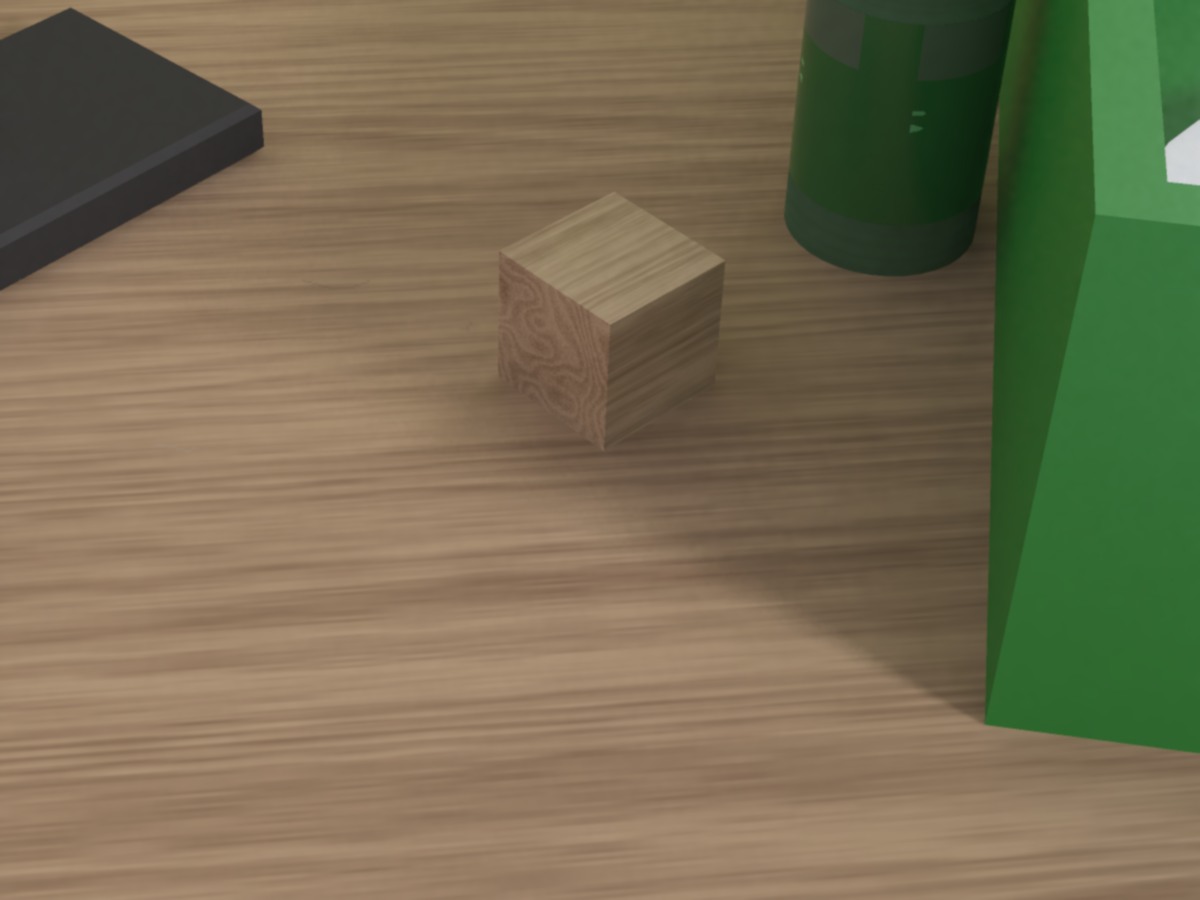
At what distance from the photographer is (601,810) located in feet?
1.362

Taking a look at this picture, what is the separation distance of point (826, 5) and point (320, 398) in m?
0.146

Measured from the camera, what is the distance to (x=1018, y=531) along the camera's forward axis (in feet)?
1.365

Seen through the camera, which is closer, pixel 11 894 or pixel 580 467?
pixel 11 894

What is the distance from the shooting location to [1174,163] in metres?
0.544

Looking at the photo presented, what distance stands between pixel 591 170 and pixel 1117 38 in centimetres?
20.1

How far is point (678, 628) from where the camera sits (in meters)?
0.452

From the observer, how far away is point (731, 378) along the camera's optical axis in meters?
0.514

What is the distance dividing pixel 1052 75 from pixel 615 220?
0.330 feet

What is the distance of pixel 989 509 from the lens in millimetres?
483

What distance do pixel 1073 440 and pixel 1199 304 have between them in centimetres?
3.5

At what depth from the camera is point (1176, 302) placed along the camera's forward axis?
365 millimetres

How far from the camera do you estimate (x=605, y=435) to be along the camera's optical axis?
490mm

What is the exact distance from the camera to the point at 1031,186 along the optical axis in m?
0.479

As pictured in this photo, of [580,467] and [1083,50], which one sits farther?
[580,467]

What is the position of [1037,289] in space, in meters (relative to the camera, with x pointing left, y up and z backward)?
(-0.085, 0.031, -0.437)

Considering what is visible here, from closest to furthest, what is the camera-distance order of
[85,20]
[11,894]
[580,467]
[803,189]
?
[11,894], [580,467], [803,189], [85,20]

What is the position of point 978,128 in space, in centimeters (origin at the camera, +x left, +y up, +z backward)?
(-8.9, 7.6, -52.7)

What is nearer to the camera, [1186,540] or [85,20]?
[1186,540]

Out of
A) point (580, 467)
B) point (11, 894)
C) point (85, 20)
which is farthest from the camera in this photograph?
point (85, 20)

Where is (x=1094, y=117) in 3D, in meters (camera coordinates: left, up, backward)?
(-0.084, 0.056, -0.379)

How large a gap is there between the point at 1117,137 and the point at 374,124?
26.2 cm

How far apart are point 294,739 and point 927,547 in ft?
0.459
